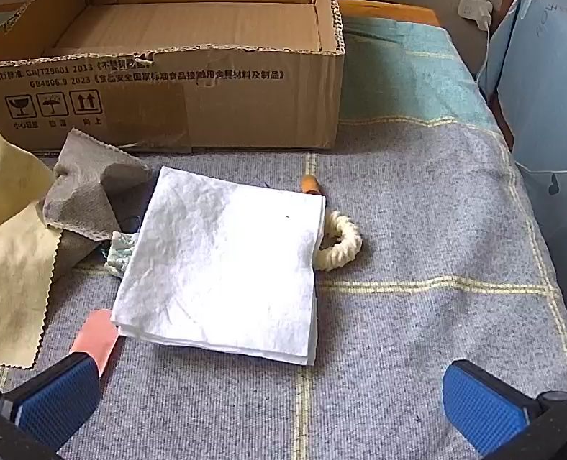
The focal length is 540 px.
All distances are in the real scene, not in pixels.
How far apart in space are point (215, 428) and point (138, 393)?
41mm

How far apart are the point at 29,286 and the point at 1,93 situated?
142mm

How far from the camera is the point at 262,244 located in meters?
0.28

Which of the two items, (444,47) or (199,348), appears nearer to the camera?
(199,348)

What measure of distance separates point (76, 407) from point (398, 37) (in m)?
0.48

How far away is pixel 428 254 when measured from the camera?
30.8 centimetres

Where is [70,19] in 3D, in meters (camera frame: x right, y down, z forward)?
(-0.211, -0.210, 0.474)

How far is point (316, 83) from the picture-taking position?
32.2cm

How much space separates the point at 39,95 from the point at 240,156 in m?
0.14

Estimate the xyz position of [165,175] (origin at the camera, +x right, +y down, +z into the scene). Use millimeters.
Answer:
(-67, -31, 297)

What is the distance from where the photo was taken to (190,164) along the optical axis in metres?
0.36

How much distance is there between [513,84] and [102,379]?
3.631 feet

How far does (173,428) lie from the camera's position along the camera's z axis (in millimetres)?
230

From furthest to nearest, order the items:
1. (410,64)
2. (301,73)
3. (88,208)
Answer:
(410,64) → (301,73) → (88,208)

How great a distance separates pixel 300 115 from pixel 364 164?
0.06 m

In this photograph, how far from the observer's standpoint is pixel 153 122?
13.42 inches

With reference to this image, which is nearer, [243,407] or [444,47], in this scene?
[243,407]

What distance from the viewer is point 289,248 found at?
279 mm

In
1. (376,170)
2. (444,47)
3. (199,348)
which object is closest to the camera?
(199,348)

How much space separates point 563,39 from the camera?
862 mm

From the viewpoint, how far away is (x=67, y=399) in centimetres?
10.9

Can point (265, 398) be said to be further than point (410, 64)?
No

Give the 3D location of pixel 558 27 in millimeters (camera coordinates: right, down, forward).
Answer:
(528, -390, 881)
